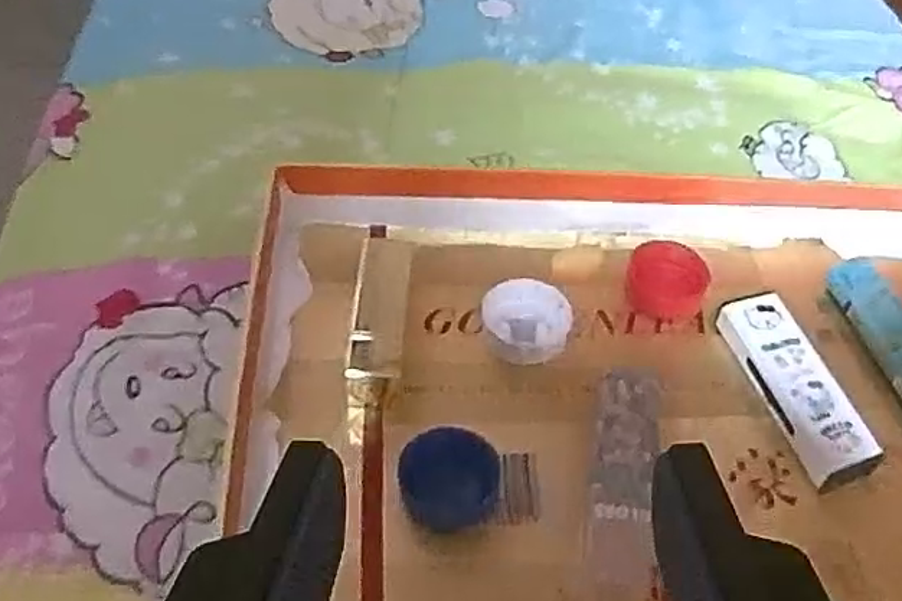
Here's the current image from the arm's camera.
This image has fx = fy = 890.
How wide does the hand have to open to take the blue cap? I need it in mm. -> 29 mm
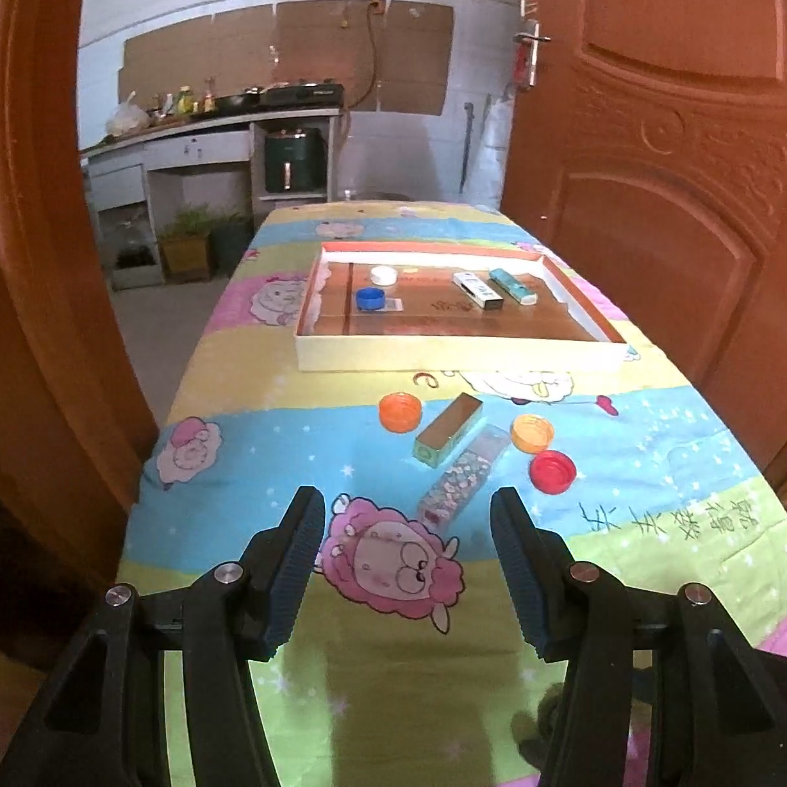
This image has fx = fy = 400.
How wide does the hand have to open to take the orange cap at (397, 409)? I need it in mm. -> 30 mm
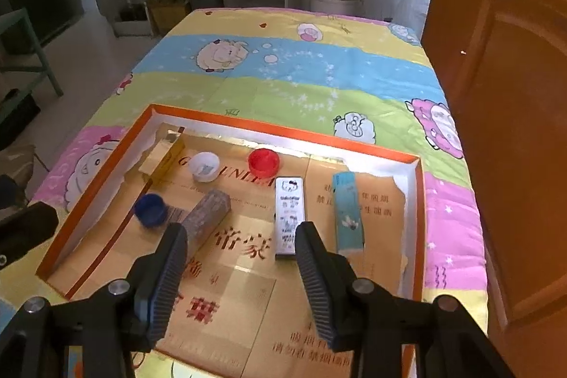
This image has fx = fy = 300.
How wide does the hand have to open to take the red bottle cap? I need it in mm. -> 31 mm
